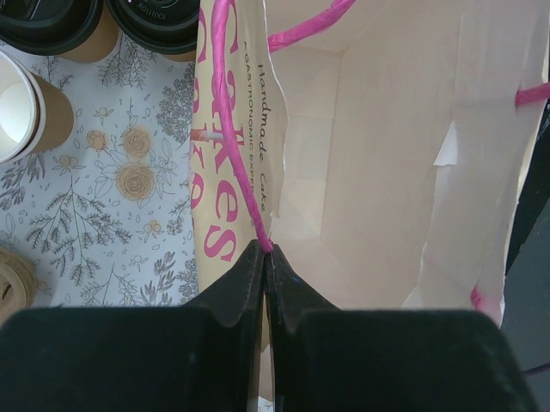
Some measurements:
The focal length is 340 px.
1. Given the open cup at (26, 103) and the spot at (154, 293), return the one closer to the camera.
A) the spot at (154, 293)
B) the open cup at (26, 103)
B
2. How far would I have to move to get from the spot at (445, 381) to the open cup at (26, 103) in a straight line?
A) 29.7 cm
B) 46.7 cm
A
3. I want to know how far the spot at (21, 199) is from the camera.
A) 7.7 cm
B) 72.7 cm
C) 34.4 cm
D) 16.2 cm
C
4. Depth estimate for the spot at (445, 381), please. I need it in cm.
3.0 cm.
5. I need to know if the spot at (48, 129) is closer than 59 cm to the camera.
A) No
B) Yes
B
